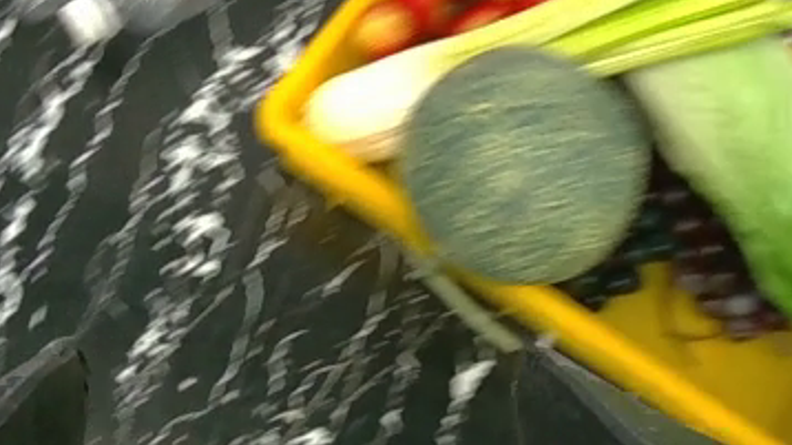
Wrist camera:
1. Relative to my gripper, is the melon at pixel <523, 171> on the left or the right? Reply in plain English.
To grasp the melon at pixel <523, 171>, the jaws have to slide right.
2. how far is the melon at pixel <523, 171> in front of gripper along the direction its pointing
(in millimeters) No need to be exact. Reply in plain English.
For the fingertips to be even with the melon at pixel <523, 171>, the arm must advance 197 millimeters.
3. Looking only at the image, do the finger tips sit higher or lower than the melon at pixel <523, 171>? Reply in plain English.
The finger tips are lower in the image.
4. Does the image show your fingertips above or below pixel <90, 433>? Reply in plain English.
In the image, the fingertips are above pixel <90, 433>.
